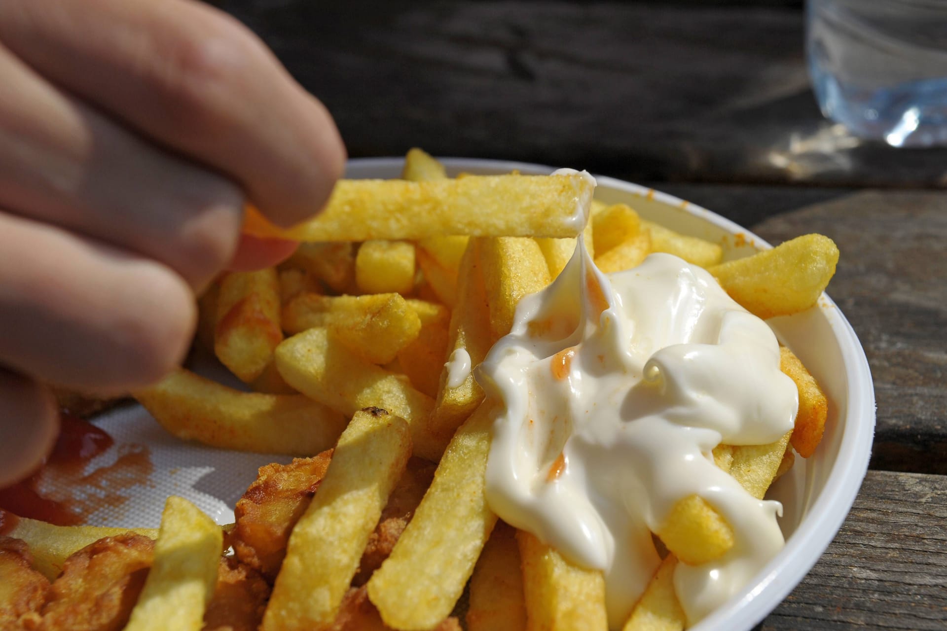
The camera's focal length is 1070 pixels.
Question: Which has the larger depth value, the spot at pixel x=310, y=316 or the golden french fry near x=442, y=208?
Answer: The spot at pixel x=310, y=316.

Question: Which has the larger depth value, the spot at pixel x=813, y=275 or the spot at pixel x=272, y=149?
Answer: The spot at pixel x=813, y=275.

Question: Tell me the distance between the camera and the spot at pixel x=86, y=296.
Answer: Approx. 152 mm.

